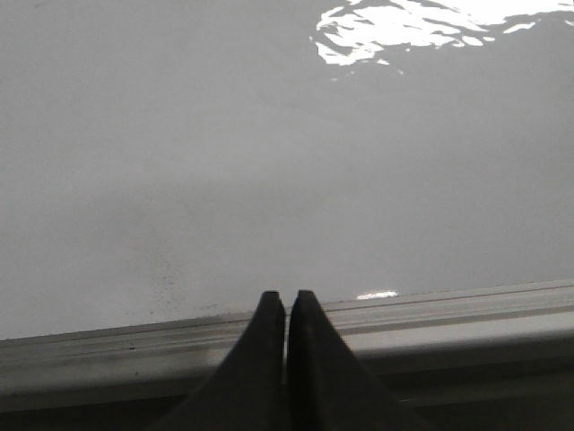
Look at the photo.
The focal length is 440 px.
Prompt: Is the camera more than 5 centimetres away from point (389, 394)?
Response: Yes

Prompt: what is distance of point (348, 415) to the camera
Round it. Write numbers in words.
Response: Six centimetres

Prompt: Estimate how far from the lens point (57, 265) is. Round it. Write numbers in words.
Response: Sixteen centimetres

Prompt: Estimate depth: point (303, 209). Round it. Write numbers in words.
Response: Seventeen centimetres

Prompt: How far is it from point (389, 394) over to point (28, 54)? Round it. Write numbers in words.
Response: Eighteen centimetres

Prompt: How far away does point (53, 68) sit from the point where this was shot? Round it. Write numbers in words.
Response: Eighteen centimetres

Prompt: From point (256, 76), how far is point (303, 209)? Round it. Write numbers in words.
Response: Six centimetres

